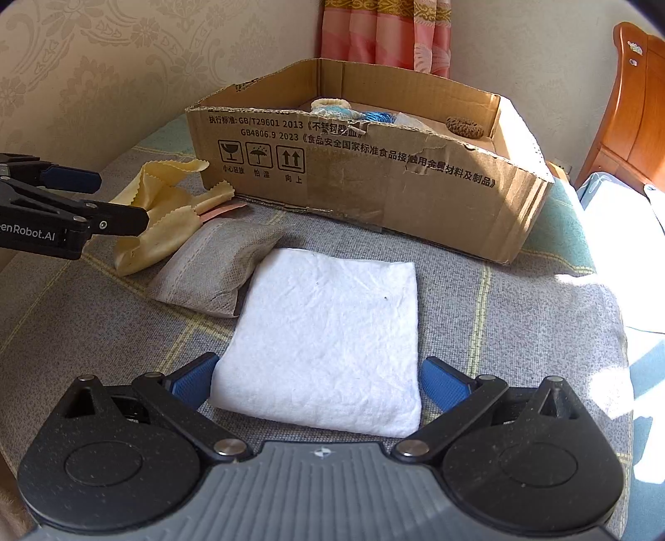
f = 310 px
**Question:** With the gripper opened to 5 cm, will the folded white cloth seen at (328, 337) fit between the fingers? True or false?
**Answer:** False.

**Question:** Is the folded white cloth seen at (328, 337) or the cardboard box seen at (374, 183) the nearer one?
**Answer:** folded white cloth

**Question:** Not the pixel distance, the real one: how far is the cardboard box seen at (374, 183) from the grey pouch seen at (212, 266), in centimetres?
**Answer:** 10.9

